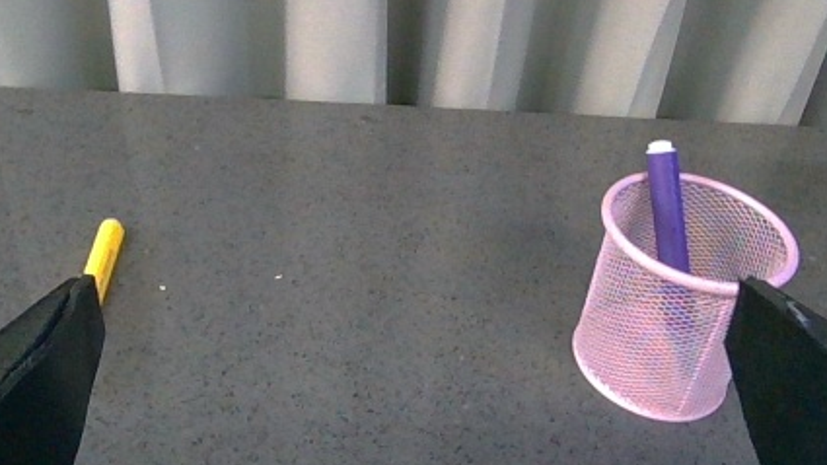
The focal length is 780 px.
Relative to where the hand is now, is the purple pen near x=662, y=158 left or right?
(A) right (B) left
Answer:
A
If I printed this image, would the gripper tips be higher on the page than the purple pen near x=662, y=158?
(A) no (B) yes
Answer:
A
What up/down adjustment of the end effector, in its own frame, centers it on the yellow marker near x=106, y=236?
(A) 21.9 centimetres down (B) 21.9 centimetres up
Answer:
A
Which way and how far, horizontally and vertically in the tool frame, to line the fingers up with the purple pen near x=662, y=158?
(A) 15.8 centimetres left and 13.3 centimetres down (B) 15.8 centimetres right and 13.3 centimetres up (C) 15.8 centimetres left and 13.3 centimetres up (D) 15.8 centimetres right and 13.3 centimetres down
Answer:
D
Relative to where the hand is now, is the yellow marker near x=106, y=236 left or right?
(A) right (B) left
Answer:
B
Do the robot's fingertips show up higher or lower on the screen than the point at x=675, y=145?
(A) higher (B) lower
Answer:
B
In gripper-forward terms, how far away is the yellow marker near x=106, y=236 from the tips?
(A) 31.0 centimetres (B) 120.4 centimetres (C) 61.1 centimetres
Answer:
A
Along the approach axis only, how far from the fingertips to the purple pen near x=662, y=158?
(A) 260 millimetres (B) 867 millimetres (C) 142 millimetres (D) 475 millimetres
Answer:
A
